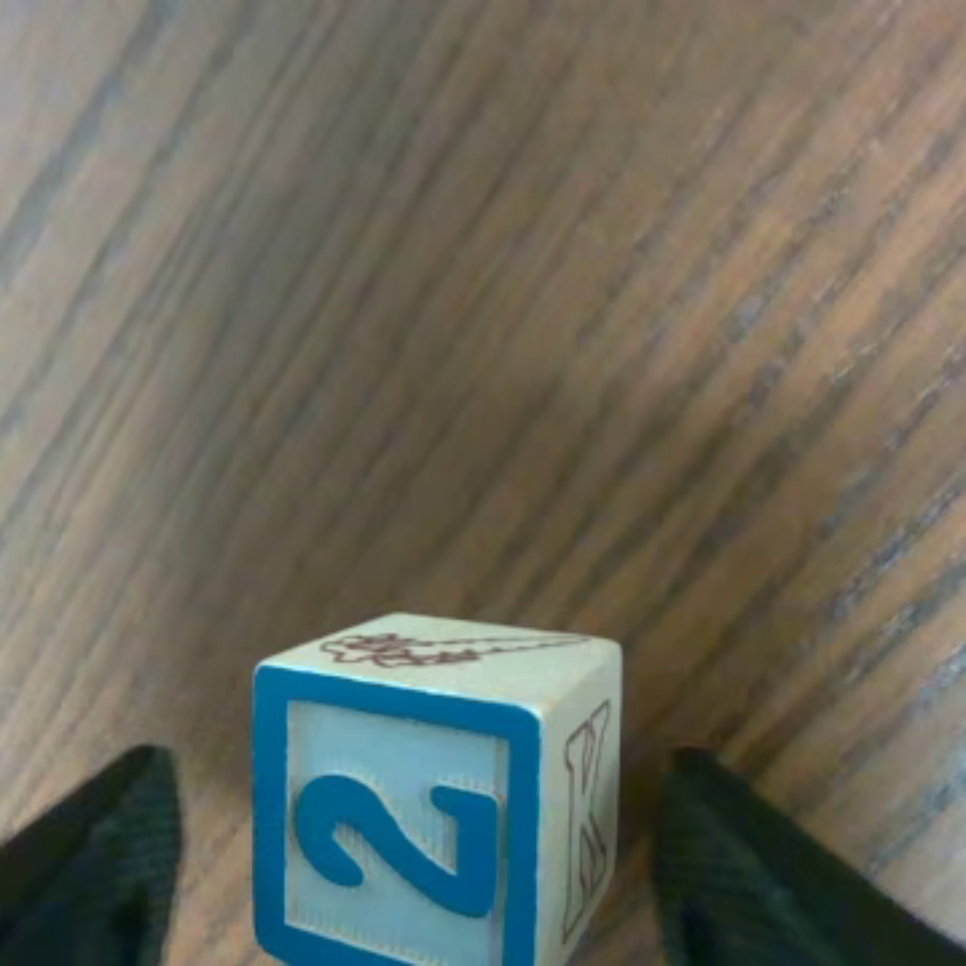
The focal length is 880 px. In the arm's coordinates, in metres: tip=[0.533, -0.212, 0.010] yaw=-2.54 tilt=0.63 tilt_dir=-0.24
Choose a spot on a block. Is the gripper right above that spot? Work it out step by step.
Block: pixel (433, 723)
Where the gripper would land: (402, 792)
Error right in the image ≈ 0.011 m
Error up in the image ≈ 0.013 m
Image right, in the arm's axes = (cos(yaw), sin(yaw)) = (cos(-2.54), sin(-2.54)) = (-0.824, -0.566)
Image up, in the arm's axes = (-sin(yaw), cos(yaw)) = (0.566, -0.824)
Move = error right × image right + error up × image up = 0.011 × (-0.824, -0.566) + 0.013 × (0.566, -0.824) = (-0.002, -0.017) m
Target = tip + move = (0.533, -0.212) + (-0.002, -0.017) = (0.531, -0.229) m
Length of the move = √((-0.002)² + (-0.017)²) = 0.017 m
Lined up (within 0.02 m)? 0.017 < 0.02, so yes
